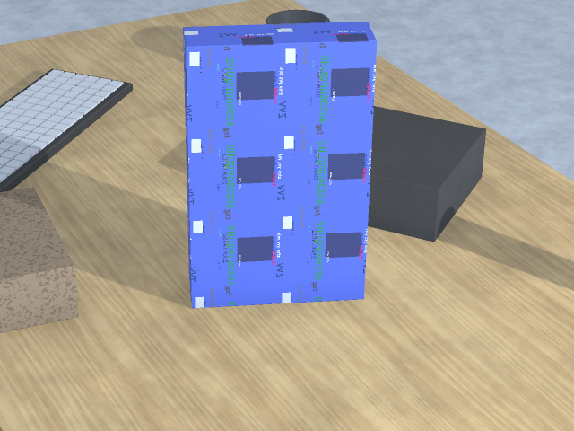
Between the spot at pixel (5, 136) and the box near (278, 161), the one closer to the camera is the box near (278, 161).
Looking through the camera, the spot at pixel (482, 382) is about 133 cm away.
The distance of the spot at pixel (482, 382) from the box near (278, 161) is about 30 cm.
The z-distance from the camera to the spot at pixel (491, 319) is 143 cm.
The spot at pixel (303, 359) is at a depth of 136 cm.
Relative to the camera, the spot at pixel (184, 287) sits at a depth of 148 cm.
